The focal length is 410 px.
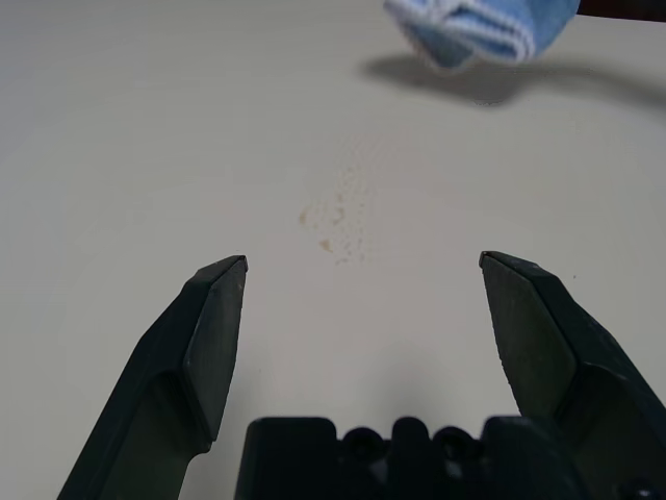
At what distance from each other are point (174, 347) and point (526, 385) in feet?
0.26

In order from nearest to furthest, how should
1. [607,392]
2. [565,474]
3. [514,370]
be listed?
[565,474], [607,392], [514,370]

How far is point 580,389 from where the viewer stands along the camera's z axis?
0.08 meters

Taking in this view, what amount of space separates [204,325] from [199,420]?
0.066 feet

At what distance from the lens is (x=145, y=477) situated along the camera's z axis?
7.2 centimetres

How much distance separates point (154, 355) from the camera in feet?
0.27

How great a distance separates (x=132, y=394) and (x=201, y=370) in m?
0.02

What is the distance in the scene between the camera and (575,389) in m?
0.08

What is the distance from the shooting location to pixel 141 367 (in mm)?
79

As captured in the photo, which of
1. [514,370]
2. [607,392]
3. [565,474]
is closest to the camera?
[565,474]

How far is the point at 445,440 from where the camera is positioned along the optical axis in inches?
2.40

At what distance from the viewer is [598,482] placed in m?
0.08

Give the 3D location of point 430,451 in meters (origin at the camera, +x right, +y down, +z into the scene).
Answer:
(0.014, 0.028, 0.058)

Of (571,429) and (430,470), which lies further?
(571,429)

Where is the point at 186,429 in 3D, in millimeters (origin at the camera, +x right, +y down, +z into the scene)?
(-31, 38, 87)

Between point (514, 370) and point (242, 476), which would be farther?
point (514, 370)

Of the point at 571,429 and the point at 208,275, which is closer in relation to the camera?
the point at 571,429

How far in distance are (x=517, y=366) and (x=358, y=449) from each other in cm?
5.6

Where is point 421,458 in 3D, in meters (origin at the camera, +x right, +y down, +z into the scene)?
(0.012, 0.029, 0.057)

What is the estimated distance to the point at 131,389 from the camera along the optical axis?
0.245 feet

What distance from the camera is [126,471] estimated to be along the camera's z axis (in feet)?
0.22

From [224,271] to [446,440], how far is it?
72 millimetres
